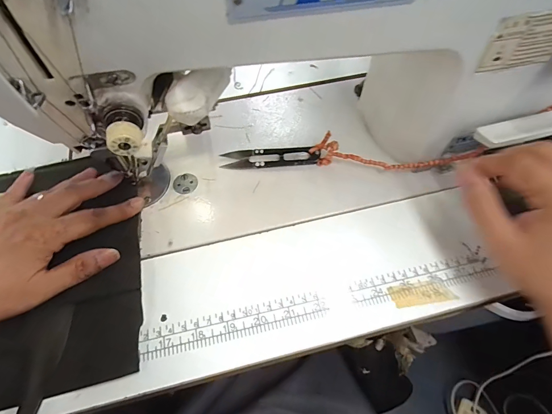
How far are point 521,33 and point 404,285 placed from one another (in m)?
0.199

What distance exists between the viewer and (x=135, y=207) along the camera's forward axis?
0.315 metres

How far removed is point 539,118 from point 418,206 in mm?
124

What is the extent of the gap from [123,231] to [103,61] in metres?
0.162

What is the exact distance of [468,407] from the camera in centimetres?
83.5

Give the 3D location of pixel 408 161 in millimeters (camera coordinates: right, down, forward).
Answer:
(132, -46, 331)

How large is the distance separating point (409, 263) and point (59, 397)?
0.293m

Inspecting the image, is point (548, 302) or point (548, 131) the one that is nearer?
point (548, 302)

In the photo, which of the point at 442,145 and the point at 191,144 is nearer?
the point at 442,145

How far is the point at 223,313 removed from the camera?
270mm

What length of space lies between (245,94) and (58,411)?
0.348 meters

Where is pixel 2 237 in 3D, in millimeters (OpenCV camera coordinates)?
(-201, 22, 241)

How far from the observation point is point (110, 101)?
0.204m

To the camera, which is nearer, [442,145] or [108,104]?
[108,104]

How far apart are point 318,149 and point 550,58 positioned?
0.194m

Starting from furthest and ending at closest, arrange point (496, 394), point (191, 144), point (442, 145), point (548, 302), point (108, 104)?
1. point (496, 394)
2. point (191, 144)
3. point (442, 145)
4. point (548, 302)
5. point (108, 104)

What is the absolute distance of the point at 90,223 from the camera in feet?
0.919

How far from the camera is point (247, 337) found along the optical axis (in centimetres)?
26.0

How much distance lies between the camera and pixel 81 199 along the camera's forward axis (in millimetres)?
297

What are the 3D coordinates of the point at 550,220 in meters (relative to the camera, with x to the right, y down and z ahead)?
(0.178, 0.009, 0.217)

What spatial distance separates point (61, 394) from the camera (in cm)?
24.0

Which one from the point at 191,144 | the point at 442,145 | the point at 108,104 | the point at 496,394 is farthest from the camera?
the point at 496,394

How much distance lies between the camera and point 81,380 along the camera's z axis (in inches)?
9.57
